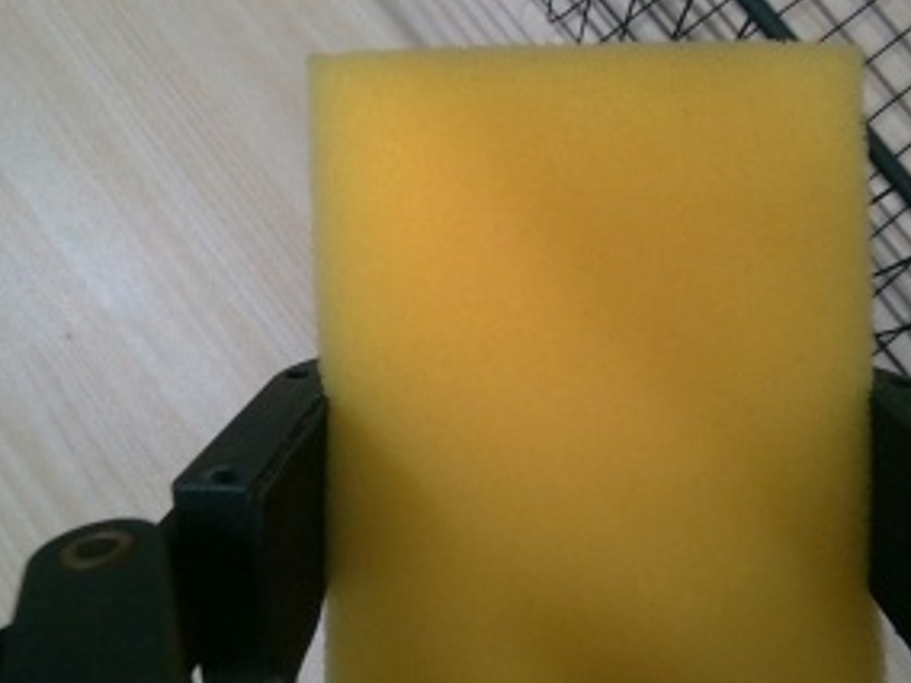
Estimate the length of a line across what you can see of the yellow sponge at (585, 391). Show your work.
True size: about 6.5 cm
Edges: (333, 398), (868, 384)
Size in pixels = sqrt((868 - 333)^2 + (398 - 384)^2) = 535 px
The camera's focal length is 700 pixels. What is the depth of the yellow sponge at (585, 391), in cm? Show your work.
Distance = focal length * true size / size in pixels = 700 * 6.5 / 535 = 8.5 cm
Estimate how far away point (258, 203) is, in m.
0.193
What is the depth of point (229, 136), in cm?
19.5
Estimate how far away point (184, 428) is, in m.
0.186
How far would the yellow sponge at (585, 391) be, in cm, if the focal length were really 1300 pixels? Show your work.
Distance = focal length * true size / size in pixels = 1300 * 6.5 / 535 = 15.8 cm
